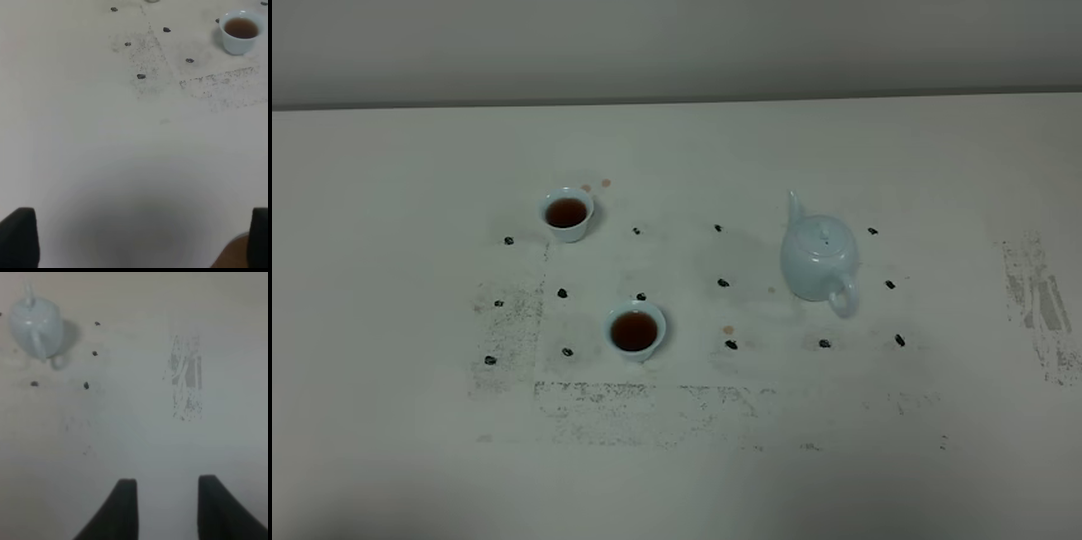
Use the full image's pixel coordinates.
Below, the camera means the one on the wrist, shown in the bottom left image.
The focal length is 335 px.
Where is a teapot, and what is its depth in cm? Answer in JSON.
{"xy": [36, 324], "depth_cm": 44.5}
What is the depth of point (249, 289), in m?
0.62
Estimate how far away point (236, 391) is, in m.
0.47
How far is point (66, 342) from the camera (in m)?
0.52
